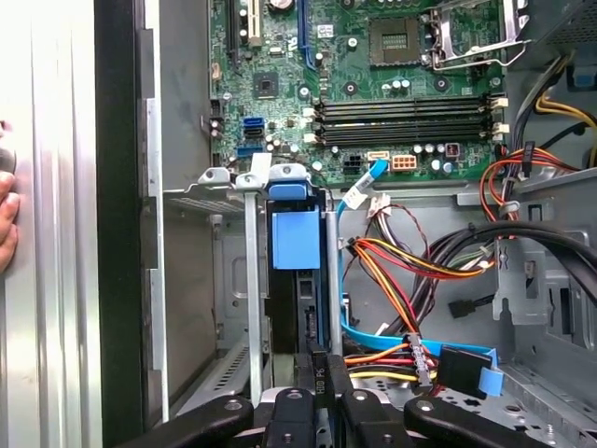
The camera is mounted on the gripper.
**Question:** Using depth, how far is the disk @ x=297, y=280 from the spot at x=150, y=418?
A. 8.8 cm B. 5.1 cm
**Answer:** A

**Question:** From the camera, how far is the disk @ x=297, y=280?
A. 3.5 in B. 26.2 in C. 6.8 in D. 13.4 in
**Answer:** C

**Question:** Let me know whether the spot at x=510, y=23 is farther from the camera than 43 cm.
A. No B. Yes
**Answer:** A

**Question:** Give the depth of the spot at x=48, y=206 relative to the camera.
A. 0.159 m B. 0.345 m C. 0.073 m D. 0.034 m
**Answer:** B

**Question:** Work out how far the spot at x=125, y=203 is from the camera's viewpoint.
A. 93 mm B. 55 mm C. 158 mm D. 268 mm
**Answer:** C

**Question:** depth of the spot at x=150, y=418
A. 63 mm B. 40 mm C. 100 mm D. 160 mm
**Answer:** D

